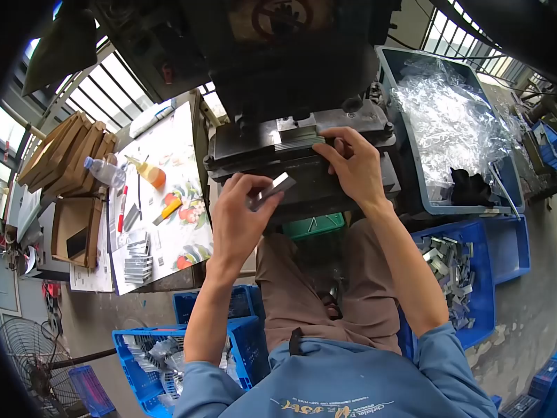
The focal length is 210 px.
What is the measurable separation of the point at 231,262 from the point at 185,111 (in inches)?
19.63

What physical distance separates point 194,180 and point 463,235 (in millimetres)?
1094

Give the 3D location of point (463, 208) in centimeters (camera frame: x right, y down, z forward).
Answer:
(42.0, -0.8, 35.3)

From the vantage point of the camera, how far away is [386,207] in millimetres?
283

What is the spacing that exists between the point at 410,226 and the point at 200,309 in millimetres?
927

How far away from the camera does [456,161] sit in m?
0.40

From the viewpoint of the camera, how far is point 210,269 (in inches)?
10.92

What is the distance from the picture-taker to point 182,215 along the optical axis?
0.46 m

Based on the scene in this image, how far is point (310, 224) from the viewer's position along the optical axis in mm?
1063

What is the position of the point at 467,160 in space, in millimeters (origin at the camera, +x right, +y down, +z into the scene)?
(478, -137, 378)

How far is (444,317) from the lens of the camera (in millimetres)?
225

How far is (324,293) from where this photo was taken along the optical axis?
91.9 centimetres

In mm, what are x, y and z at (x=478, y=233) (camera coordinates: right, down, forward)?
(881, 95, 631)

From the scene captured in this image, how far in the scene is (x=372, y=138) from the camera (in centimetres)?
33.7

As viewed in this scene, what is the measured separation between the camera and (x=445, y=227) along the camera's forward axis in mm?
717

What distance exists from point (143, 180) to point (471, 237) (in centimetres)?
129.5

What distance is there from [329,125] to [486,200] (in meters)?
0.47
